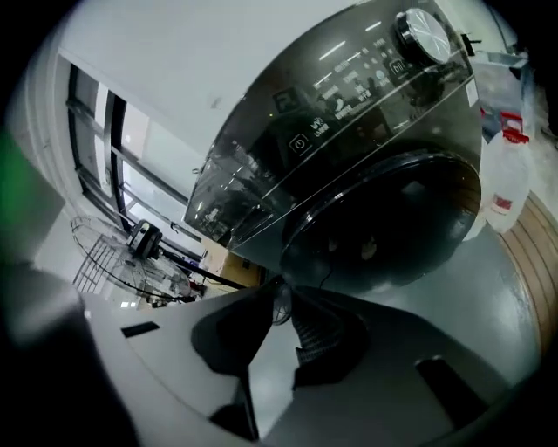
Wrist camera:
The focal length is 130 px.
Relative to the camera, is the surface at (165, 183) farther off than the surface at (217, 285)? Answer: Yes
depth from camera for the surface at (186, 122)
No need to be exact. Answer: 66 cm
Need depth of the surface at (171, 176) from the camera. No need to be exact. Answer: 132 cm
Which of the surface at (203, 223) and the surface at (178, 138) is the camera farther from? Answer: The surface at (178, 138)
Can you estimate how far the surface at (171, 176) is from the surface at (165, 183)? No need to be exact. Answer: 18 cm
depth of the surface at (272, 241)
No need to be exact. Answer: 26 cm
